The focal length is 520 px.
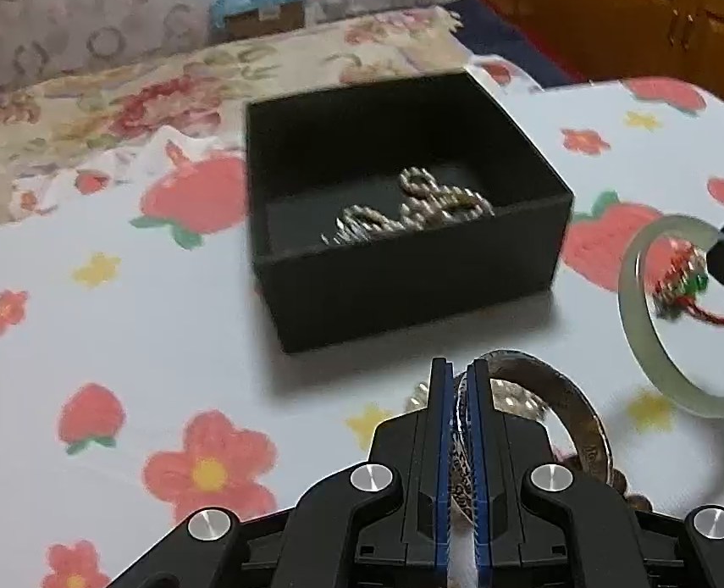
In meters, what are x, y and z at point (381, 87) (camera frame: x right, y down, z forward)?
(0.008, -0.113, 0.272)

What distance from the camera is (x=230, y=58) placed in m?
1.162

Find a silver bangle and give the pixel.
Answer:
(574, 418)

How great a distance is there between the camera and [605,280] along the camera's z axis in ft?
0.773

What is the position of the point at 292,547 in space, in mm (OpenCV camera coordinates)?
(-11, 36, 68)

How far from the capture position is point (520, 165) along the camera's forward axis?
233mm

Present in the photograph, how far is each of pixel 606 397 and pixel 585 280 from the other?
68 millimetres

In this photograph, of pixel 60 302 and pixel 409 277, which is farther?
pixel 60 302

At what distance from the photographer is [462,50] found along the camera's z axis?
1.127 meters

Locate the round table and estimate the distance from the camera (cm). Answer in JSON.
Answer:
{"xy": [37, 347], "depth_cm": 23.6}

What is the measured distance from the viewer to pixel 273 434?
199mm

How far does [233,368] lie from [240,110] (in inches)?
34.89

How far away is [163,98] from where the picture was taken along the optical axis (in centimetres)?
106.2

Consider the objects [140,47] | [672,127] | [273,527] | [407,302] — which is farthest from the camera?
[140,47]

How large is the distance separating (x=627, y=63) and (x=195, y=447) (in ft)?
5.474

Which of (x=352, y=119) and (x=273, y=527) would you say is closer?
(x=273, y=527)

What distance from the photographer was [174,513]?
7.00 inches

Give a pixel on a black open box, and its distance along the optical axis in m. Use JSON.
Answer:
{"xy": [406, 252], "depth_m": 0.194}

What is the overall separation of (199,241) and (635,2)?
1.563 metres

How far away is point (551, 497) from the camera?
7.2 centimetres
